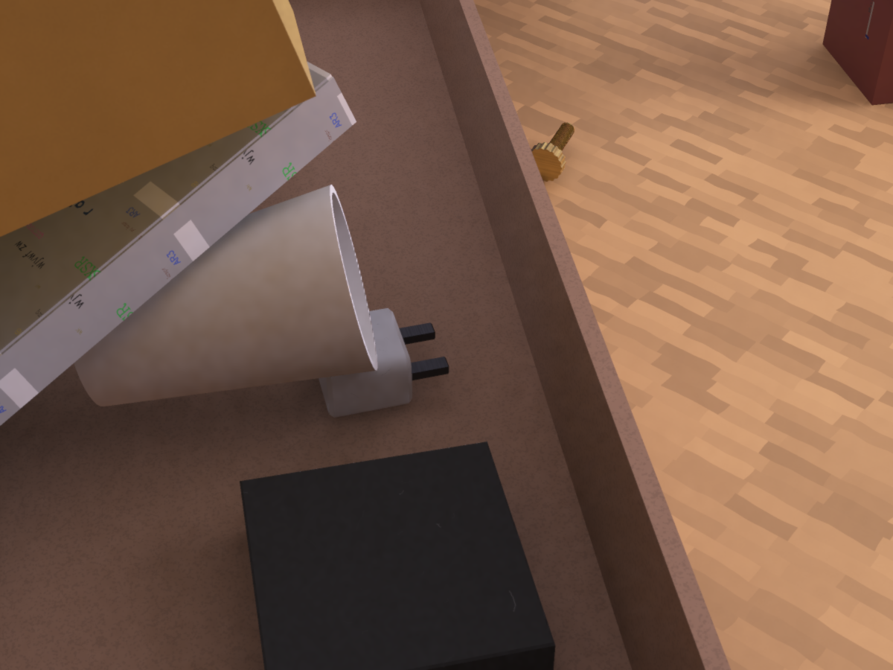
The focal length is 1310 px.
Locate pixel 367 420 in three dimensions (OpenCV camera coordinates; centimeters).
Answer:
(-3.2, 3.4, 52.8)

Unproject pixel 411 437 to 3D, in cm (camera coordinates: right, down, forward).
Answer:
(-1.4, 4.1, 52.1)

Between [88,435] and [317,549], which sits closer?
[317,549]

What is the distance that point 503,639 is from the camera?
0.41 metres

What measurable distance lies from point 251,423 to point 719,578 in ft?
0.63

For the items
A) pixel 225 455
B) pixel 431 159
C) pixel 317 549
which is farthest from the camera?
pixel 431 159

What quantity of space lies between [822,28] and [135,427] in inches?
18.93

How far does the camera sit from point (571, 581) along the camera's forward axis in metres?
0.47

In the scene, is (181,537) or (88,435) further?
(88,435)

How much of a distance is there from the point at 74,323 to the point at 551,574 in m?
0.19

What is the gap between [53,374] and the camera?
0.45m

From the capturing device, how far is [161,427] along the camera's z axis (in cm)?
52.5

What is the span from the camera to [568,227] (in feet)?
2.07

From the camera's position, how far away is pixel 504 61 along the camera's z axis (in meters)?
0.75

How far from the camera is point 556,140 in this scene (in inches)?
26.11

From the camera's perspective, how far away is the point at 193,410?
20.97 inches

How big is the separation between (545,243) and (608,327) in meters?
0.09
